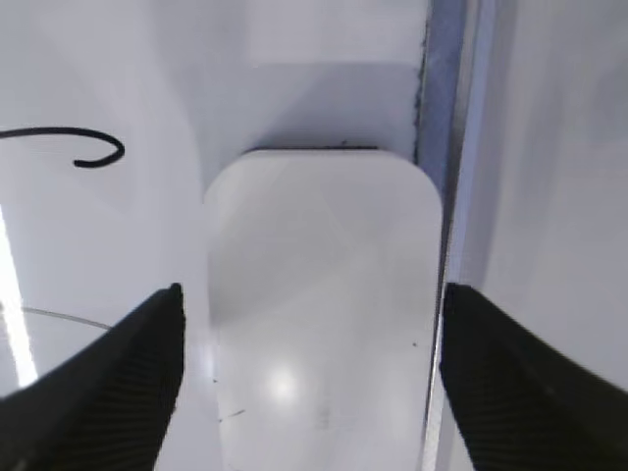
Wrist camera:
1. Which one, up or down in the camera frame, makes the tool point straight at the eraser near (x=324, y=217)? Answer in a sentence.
It has to go up to point at the eraser near (x=324, y=217).
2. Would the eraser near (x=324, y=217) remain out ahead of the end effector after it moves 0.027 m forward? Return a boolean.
False
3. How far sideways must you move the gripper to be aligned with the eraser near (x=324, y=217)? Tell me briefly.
Probably 0.004 m to the right.
